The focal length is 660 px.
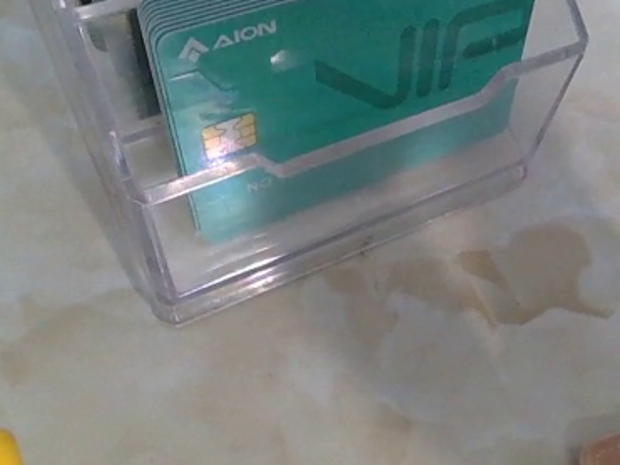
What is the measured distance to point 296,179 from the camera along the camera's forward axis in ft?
0.484

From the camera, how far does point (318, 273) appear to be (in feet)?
0.536

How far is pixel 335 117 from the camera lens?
142mm

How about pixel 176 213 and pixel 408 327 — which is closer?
pixel 176 213

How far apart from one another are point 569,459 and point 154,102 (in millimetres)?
132

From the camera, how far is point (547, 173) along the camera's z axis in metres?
0.183

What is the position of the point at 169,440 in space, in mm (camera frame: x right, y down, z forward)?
(-31, 46, 148)

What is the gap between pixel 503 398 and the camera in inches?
6.51

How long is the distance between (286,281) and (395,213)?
33mm

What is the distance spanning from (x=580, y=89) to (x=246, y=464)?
141 millimetres

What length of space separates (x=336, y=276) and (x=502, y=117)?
59 millimetres

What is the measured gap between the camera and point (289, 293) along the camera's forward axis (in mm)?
161

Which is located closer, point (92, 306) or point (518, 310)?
point (92, 306)

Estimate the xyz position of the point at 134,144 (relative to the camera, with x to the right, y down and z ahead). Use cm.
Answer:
(-3.3, -1.7, 12.6)

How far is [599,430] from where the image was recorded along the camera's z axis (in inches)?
6.62

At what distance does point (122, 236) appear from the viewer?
0.156 meters

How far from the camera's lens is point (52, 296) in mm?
150

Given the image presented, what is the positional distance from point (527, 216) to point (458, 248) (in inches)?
0.91

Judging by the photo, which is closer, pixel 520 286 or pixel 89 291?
pixel 89 291

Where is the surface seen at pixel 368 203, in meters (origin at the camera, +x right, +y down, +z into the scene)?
(0.015, -0.007, 0.164)

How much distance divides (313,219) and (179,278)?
0.035m
